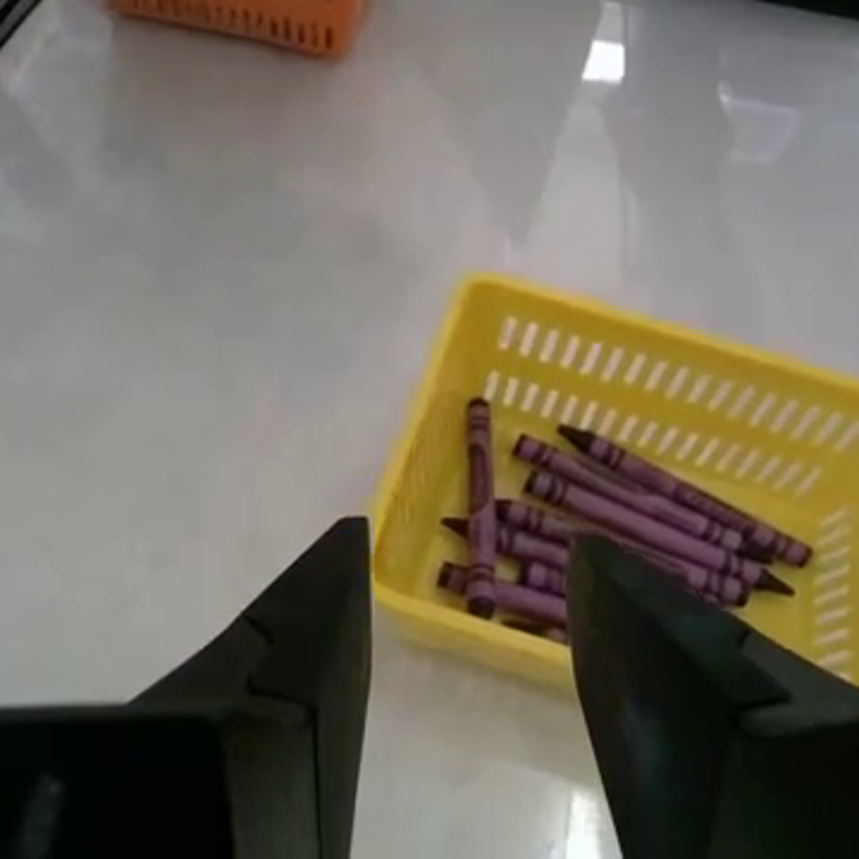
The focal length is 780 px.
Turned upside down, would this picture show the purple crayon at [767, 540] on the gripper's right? no
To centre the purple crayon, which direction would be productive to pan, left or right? right
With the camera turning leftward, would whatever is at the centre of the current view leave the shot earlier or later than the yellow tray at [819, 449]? later
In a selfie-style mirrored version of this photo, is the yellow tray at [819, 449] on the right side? no
